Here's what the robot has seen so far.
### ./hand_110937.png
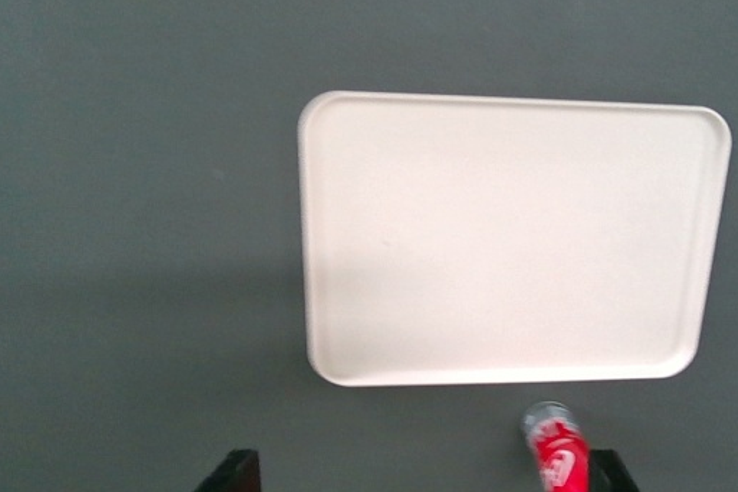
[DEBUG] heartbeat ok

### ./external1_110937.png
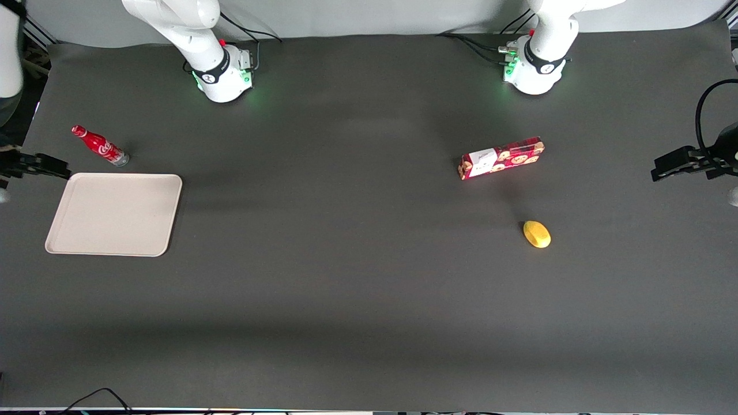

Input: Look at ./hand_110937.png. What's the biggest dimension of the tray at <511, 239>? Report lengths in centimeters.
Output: That's around 38.8 centimetres.
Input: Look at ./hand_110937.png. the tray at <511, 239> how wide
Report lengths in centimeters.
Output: Best guess: 26.8 centimetres.
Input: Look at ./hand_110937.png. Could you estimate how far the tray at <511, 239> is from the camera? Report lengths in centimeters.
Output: Roughly 51.0 centimetres.
